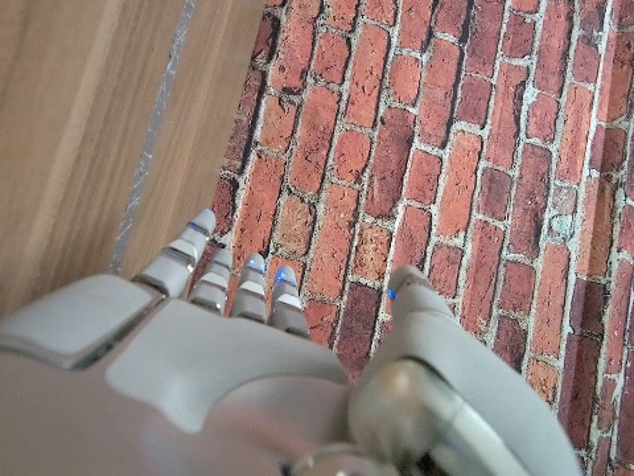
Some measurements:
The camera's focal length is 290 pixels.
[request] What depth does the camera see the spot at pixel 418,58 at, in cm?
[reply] ~57 centimeters
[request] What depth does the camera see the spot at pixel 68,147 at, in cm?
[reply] ~14 centimeters
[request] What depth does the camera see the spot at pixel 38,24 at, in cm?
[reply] ~11 centimeters
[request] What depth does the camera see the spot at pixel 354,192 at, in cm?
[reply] ~52 centimeters
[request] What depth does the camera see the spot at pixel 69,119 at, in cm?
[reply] ~13 centimeters
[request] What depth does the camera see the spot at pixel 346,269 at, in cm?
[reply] ~51 centimeters
